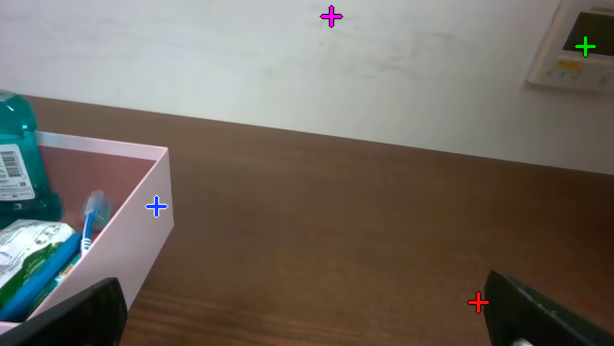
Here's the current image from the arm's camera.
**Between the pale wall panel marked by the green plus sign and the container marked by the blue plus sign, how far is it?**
25.3 inches.

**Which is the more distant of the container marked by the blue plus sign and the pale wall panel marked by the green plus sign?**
The pale wall panel.

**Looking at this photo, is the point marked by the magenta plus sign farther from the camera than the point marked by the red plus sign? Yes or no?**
Yes.

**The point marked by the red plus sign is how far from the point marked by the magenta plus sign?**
20.5 inches.

